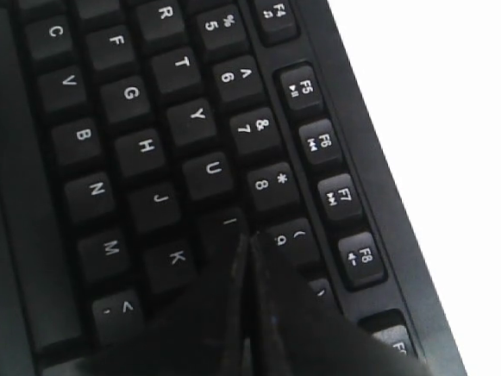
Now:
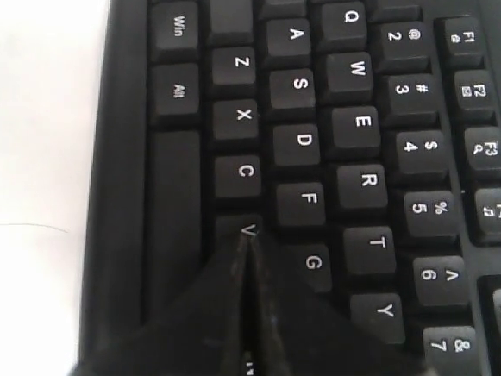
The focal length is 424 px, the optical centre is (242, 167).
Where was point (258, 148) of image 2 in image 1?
[64, 10]
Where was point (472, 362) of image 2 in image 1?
[272, 136]
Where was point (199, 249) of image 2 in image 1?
[29, 108]
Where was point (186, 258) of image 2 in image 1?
[20, 118]
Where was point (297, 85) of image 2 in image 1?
out of view
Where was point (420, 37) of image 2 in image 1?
out of view
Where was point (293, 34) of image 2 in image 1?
out of view
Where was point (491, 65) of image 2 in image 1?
out of view
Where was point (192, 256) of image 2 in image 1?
[25, 115]
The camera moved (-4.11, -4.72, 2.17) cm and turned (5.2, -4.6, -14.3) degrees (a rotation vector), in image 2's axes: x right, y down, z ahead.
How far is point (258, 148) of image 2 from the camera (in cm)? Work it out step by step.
Match in image 1: (64, 10)
Lens distortion: small
Without the rotation = (64, 10) rotated by (-5.2, 4.6, 14.3) degrees = (144, 23)
Disparity in y = 23 - 148 = -125 px
Pixels from centre = 23 - 167 = -144 px
Depth = (focal length · move down - pixels from centre · move ahead) / disparity = (424 · (-4.72) - (-144) · 2.17) / (-125) = (-2001.28 - (-312.48)) / (-125) = -1688.8 / (-125) = 13.5 cm
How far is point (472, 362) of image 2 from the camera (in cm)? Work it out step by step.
Match in image 1: (272, 136)
Lens distortion: small
Without the rotation = (272, 136) rotated by (-5.2, 4.6, 14.3) degrees = (308, 187)
Disparity in y = 187 - 362 = -175 px
Pixels from centre = 187 - 167 = 20 px
Depth = (focal length · move down - pixels from centre · move ahead) / disparity = (424 · (-4.72) - 20 · 2.17) / (-175) = (-2001.28 - 43.4) / (-175) = -2044.68 / (-175) = 11.7 cm
